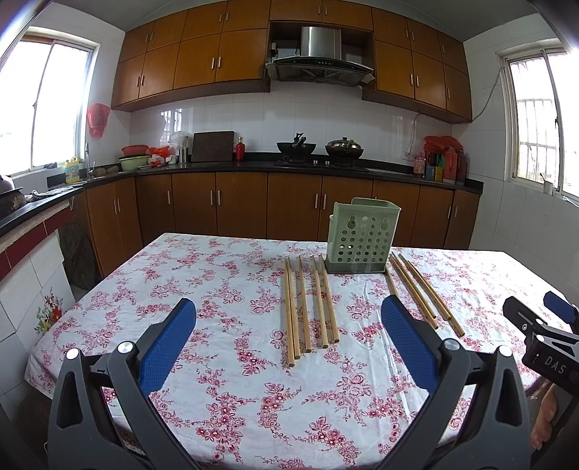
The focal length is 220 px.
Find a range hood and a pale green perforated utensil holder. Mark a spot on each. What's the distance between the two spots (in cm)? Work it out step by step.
Range hood: pixel (320, 62), depth ≈ 129.2 cm
Pale green perforated utensil holder: pixel (362, 227), depth ≈ 39.6 cm
Gap in the image plane ≈ 127.9 cm
Depth gap = 129.2 − 39.6 = 89.6 cm
Straight-line distance = √(gap in the image plane² + depth gap²) = √(127.9² + 89.6²) = 156.2 cm
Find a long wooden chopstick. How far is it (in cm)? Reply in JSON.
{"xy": [316, 278], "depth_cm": 40.6}
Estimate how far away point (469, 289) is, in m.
0.36
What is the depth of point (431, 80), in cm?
132.0
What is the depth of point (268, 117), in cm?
184.6
